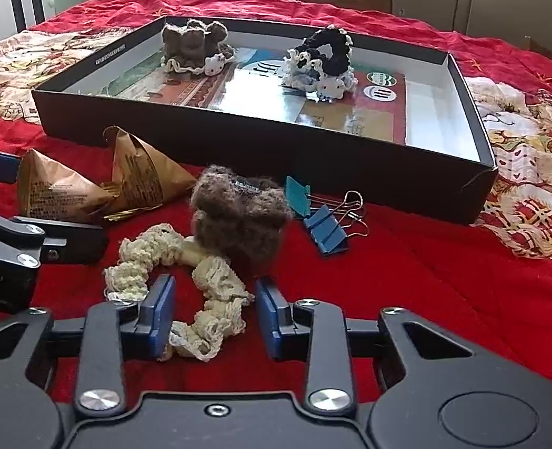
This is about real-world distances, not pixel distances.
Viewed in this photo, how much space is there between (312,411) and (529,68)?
0.597 m

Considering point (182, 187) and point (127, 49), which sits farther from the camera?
point (127, 49)

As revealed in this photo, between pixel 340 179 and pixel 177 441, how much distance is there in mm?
188

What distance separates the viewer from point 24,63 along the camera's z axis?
391 millimetres

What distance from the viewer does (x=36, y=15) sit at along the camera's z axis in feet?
4.823

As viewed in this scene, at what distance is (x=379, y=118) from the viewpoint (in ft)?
0.958

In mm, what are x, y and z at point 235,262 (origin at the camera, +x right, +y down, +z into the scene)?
(-18, 17, 174)

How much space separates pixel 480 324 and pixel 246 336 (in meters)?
0.111

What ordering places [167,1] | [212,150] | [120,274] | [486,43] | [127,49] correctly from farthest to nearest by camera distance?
[167,1] > [486,43] > [127,49] > [212,150] > [120,274]

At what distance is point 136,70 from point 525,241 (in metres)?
0.360

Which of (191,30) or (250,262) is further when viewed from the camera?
(191,30)

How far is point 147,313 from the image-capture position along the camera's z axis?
0.094 metres

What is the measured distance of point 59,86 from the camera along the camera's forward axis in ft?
0.884

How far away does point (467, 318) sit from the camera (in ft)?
0.556

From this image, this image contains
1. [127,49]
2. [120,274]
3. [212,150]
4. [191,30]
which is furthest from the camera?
[127,49]

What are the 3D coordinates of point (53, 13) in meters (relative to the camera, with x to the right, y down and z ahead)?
(-1.175, -1.133, 1.644)

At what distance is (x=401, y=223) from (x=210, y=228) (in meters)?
0.110

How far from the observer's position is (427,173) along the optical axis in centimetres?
20.2

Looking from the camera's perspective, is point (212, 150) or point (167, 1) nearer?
point (212, 150)

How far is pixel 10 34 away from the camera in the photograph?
1.898 metres

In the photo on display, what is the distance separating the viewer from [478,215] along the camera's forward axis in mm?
212

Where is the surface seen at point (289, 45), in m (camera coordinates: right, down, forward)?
(0.018, -0.184, 0.379)
